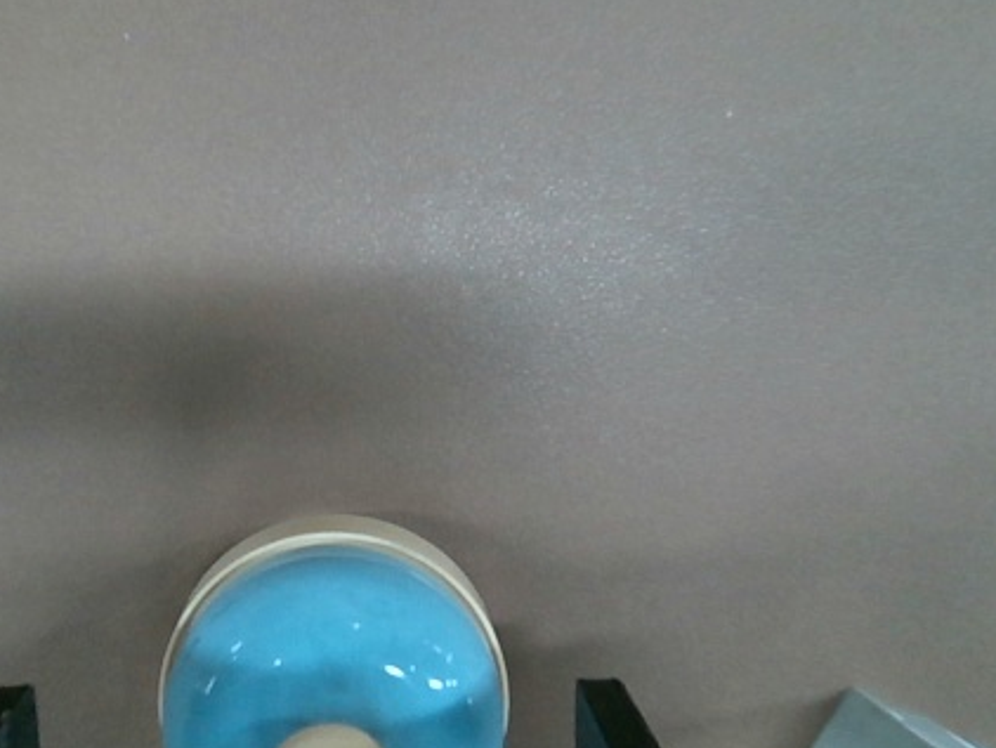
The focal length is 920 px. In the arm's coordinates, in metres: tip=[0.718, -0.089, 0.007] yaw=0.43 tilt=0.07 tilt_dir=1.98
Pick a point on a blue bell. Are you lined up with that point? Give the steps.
Blue bell: at (333, 711)
Going straight down, the gripper lands at: (306, 699)
Offset right in the image ≈ 0.005 m
Offset up in the image ≈ 0.009 m
Image right, in the arm's axes = (cos(yaw), sin(yaw)) = (cos(0.43), sin(0.43)) = (0.909, 0.417)
Image up, in the arm's axes = (-sin(yaw), cos(yaw)) = (-0.417, 0.909)
Move = offset right × image right + offset up × image up = 0.005 × (0.909, 0.417) + 0.009 × (-0.417, 0.909) = (0.001, 0.010) m
New position = tip + move = (0.718, -0.089) + (0.001, 0.010) = (0.719, -0.079) m
Length of the move = √(0.001² + 0.010²) = 0.010 m
Lined up (within 0.02 m)? 0.010 < 0.02, so yes
